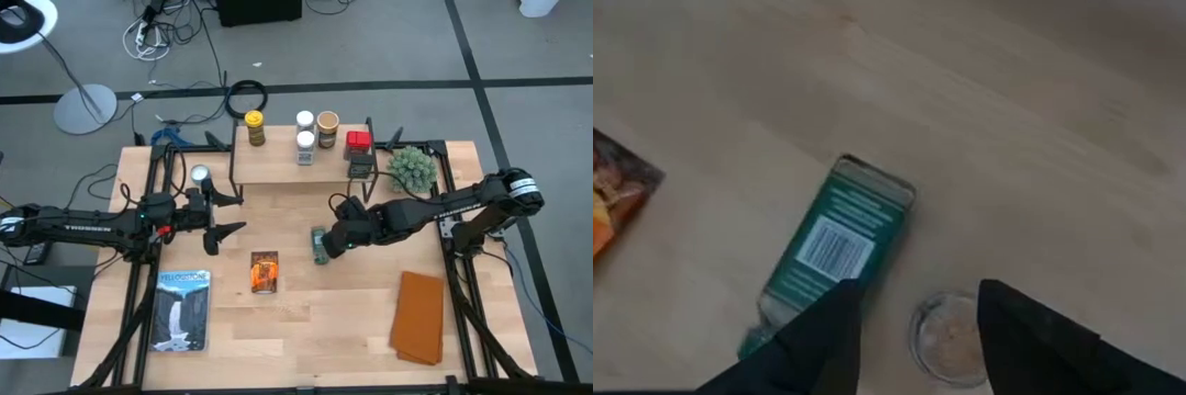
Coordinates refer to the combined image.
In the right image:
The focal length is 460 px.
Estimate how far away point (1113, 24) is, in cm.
25.5
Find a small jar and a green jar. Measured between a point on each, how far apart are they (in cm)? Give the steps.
Small jar: pixel (951, 339), depth: about 23.2 cm
Green jar: pixel (831, 251), depth: about 20.4 cm
Offset across the image: about 7.4 cm
Depth offset = 23.2 - 20.4 = 2.8 cm
Straight-line distance = sqrt(offset across the image^2 + depth offset^2) = sqrt(7.4^2 + 2.8^2) = 7.9 cm
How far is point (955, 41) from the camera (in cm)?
26.5
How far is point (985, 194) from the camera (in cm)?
24.5
